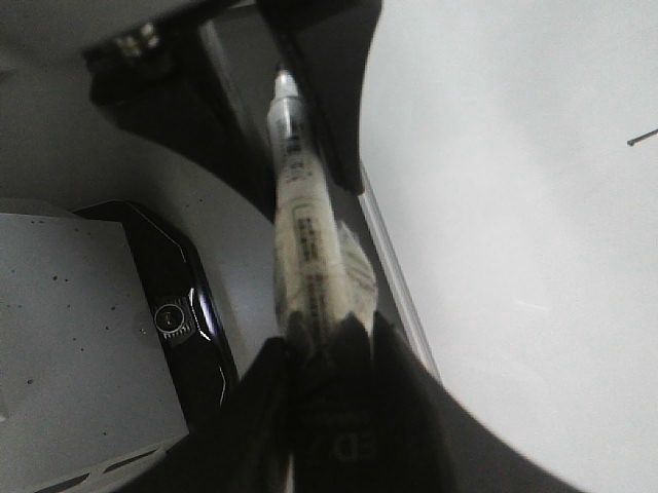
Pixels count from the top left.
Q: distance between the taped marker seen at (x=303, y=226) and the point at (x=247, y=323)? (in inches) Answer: 37.4 inches.
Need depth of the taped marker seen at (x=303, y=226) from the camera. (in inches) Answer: 5.2 inches.
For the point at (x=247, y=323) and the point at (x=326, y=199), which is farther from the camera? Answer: The point at (x=247, y=323).
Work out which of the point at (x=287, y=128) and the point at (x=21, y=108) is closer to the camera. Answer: The point at (x=287, y=128).
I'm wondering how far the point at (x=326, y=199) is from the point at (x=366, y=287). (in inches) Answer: 1.0 inches.
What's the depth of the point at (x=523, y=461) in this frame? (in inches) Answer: 2.6 inches.
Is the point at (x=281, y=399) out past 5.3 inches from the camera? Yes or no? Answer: No.
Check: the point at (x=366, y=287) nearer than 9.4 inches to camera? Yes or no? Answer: Yes.
